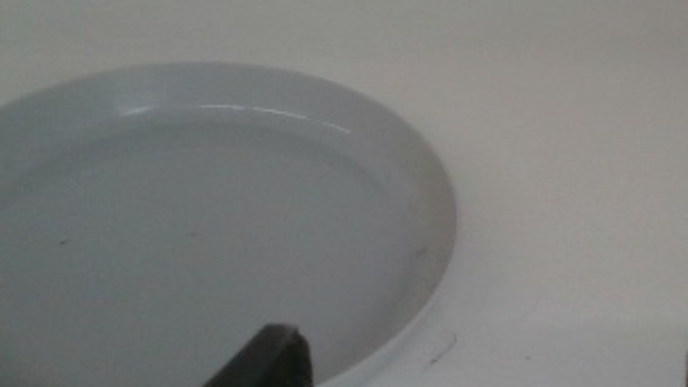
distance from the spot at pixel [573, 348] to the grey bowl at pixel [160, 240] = 14.7cm
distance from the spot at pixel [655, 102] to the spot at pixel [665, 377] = 16.7cm
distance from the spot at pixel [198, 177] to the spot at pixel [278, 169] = 3.0cm
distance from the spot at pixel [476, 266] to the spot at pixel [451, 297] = 1.9cm
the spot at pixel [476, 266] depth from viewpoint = 33.6cm
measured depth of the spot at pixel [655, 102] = 42.3cm
